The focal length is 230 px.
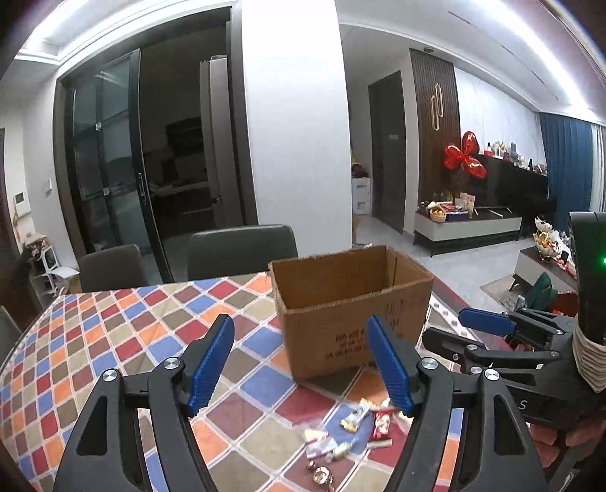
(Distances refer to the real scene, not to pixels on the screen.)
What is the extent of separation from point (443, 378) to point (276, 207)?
1.344 meters

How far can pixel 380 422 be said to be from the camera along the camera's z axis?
0.237 meters

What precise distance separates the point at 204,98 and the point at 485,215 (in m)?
3.122

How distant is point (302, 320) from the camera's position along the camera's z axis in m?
0.276

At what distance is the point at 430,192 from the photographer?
222.7 centimetres

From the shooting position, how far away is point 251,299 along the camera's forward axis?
1.821 feet

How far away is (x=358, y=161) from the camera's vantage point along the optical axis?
3.595 metres

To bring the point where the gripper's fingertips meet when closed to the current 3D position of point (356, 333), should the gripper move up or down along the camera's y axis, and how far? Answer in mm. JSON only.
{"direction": "down", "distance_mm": 72}

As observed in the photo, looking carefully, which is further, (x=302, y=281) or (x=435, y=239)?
(x=435, y=239)

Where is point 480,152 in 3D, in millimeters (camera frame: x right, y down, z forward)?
(2208, -1286, 1998)

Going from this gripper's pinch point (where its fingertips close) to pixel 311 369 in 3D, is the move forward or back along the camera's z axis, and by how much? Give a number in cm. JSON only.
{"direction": "forward", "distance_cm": 18.9}

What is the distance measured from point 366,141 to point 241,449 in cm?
377.1

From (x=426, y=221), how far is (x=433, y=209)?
0.494 feet

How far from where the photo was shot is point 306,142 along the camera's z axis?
1212mm

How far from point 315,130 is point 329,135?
0.286ft

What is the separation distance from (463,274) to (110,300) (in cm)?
248.0

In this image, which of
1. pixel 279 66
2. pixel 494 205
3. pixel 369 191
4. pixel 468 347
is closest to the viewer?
pixel 468 347

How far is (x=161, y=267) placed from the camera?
1475mm

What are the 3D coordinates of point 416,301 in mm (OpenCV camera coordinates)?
(173, 66, 311)

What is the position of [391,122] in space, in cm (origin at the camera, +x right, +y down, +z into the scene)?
(116.7, -171.3, 244.7)

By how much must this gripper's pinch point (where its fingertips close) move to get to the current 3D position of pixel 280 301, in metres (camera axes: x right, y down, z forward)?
(-0.024, 0.020, 0.156)

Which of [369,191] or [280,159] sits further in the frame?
[369,191]

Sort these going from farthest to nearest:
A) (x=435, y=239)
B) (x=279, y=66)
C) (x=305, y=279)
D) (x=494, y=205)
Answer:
(x=494, y=205)
(x=435, y=239)
(x=279, y=66)
(x=305, y=279)

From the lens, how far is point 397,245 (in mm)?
2490

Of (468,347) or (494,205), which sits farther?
(494,205)

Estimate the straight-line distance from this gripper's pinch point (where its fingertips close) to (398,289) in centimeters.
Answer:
20.9

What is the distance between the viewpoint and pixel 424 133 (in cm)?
193.6
